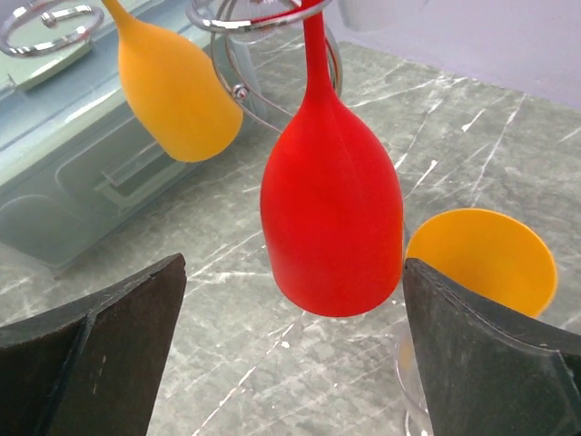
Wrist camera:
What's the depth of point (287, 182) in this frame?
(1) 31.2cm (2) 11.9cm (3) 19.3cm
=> (3)
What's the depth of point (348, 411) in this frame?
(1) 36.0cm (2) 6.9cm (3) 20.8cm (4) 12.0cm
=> (1)
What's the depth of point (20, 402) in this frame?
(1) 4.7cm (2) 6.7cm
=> (2)
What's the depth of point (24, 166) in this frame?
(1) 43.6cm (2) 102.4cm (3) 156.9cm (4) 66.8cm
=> (1)
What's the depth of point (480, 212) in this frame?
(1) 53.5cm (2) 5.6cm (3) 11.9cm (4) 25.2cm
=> (4)
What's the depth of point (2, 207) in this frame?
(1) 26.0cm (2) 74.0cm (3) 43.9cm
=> (3)
